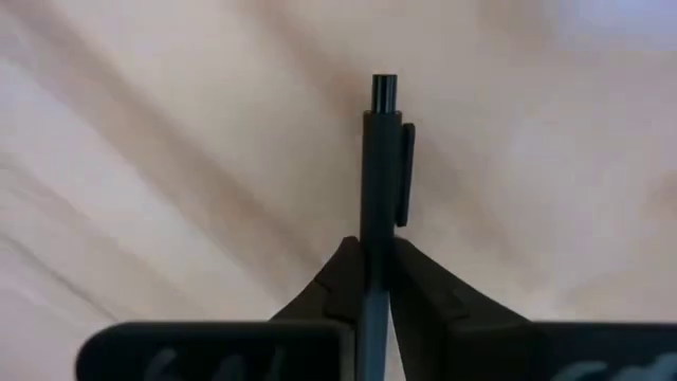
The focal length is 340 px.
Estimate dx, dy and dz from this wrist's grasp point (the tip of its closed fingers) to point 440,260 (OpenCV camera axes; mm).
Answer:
(22, 4, 2)

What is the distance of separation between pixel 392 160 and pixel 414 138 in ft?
0.040

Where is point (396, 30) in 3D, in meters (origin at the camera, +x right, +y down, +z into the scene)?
(0.015, -0.043, 0.091)

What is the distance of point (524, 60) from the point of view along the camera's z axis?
0.094 metres

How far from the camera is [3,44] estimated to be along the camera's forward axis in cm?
8.9

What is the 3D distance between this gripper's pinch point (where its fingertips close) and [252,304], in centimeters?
4.4

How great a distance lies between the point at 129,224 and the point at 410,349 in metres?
0.089

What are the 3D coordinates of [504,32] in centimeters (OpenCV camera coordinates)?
(4.4, -4.3, 9.1)

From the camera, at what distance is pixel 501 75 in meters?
0.095

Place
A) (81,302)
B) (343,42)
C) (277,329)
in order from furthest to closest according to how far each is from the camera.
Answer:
(81,302), (343,42), (277,329)

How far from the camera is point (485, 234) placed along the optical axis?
4.27 inches

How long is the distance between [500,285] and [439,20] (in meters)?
0.085

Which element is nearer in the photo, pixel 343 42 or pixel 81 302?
pixel 343 42

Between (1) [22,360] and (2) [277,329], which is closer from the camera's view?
(2) [277,329]

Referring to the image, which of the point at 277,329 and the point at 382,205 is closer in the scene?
the point at 277,329

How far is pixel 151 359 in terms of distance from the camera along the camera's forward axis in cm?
3.5

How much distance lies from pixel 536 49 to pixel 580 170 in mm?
39

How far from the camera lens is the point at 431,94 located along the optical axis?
0.096 metres

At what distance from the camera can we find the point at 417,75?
9.4 cm

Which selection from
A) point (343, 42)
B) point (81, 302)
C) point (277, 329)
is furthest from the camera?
point (81, 302)

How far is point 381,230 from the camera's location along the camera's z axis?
9.6cm

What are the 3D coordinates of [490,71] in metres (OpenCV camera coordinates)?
(0.042, -0.033, 0.094)

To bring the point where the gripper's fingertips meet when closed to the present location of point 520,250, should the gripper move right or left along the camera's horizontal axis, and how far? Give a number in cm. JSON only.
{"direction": "right", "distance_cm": 4.8}

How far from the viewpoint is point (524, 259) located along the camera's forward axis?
112 mm

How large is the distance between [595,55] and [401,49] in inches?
2.12

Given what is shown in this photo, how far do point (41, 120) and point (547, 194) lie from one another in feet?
0.491

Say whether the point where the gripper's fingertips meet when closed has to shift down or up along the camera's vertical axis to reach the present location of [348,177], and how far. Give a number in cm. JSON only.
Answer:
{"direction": "up", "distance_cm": 2.3}
